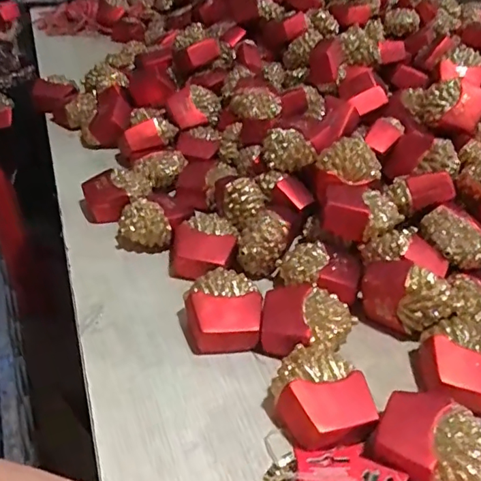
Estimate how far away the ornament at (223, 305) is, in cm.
49.1
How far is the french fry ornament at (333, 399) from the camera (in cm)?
41.9
